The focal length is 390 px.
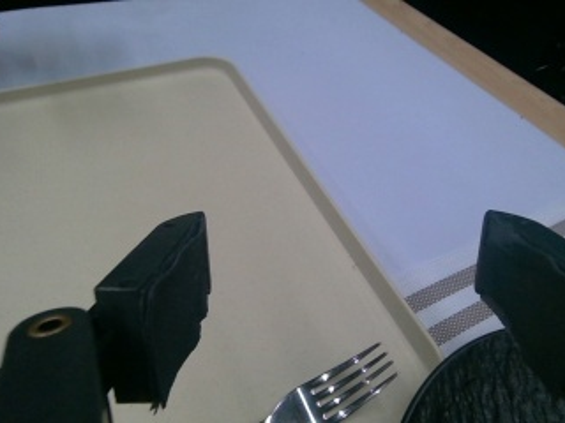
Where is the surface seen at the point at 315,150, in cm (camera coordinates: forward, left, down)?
(32.4, -2.8, -5.1)

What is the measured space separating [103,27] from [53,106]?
16.3cm

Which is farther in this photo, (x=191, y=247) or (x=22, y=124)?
(x=22, y=124)

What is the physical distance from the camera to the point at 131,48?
42.8 centimetres

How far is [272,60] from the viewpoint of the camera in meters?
0.422

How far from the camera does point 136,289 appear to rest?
64 millimetres

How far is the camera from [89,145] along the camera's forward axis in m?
0.318

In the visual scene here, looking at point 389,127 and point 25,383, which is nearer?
point 25,383

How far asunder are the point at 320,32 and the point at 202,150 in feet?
0.836

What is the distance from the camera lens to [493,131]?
0.348m

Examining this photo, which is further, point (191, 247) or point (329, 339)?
point (329, 339)

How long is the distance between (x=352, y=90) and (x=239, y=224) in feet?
0.668

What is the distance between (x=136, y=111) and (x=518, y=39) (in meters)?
1.711

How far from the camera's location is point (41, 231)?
26.1 cm

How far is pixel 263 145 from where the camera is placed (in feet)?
1.060

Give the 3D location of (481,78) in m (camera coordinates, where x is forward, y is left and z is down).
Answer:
(0.420, -0.226, -0.152)

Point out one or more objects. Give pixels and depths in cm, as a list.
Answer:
- tines (350, 379): 20.2 cm

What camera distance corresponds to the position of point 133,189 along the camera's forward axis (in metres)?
0.288
